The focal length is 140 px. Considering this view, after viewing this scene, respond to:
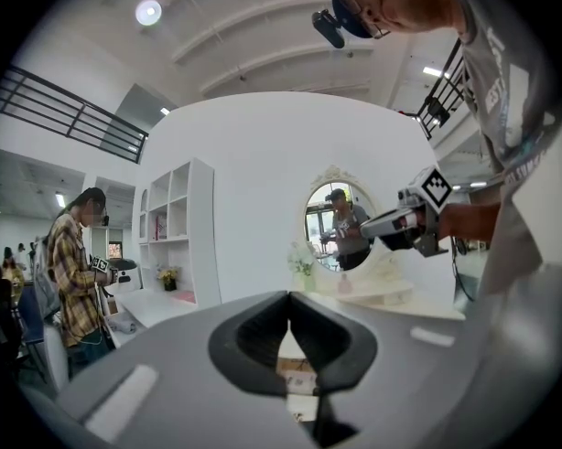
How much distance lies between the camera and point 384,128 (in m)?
0.796

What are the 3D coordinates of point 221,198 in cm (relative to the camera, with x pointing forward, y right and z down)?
(113.8, -51.1, -22.1)

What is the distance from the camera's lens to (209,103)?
56.04 inches

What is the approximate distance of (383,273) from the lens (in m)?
0.696

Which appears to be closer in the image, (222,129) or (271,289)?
(271,289)

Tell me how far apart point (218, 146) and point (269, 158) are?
636 mm

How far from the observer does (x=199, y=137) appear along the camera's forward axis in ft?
4.418

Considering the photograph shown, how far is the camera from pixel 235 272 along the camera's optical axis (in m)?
1.039

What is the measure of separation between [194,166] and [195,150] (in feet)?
1.898

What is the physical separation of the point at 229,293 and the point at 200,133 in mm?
1758

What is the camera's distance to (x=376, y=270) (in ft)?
2.337

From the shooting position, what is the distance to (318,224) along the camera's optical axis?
0.877 m

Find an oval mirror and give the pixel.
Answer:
(341,219)

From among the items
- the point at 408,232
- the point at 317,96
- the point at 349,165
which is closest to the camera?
the point at 408,232

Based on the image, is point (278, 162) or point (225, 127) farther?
point (225, 127)

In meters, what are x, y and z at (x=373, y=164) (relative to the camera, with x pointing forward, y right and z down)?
(0.801, 0.639, -0.418)

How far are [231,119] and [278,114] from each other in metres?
0.556

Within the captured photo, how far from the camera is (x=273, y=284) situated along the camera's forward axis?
3.057 feet
